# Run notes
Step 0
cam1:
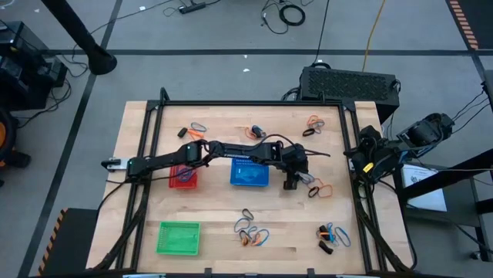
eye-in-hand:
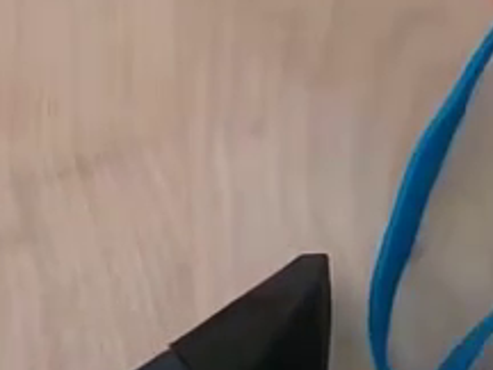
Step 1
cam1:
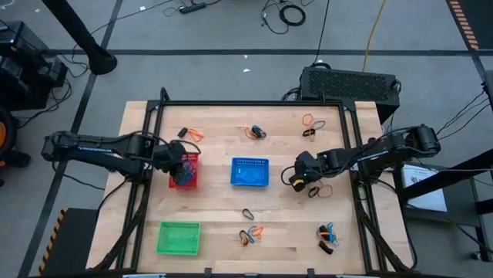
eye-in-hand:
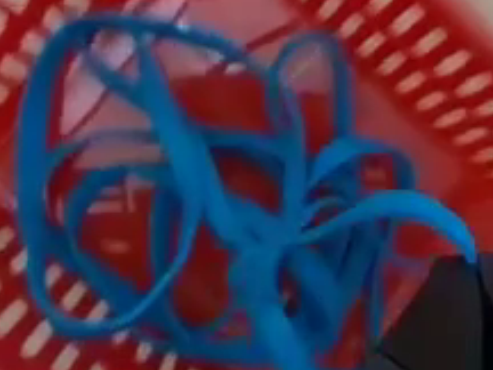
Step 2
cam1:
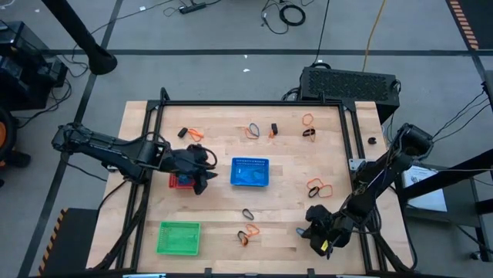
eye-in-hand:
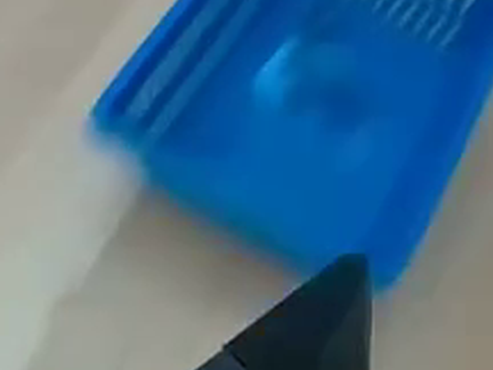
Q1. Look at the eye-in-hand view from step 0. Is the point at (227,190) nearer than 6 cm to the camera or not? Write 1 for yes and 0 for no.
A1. 0

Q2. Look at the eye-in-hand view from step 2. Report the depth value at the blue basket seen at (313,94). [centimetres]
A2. 32.3

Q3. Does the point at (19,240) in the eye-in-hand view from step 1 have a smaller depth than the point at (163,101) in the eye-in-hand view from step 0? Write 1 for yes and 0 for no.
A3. 0

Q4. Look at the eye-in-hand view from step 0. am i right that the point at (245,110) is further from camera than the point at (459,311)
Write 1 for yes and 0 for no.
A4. 1

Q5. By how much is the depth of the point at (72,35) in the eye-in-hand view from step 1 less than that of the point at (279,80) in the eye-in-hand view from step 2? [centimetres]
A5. 13.7

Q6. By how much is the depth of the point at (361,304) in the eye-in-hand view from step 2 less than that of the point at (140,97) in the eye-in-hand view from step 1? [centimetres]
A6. 10.5

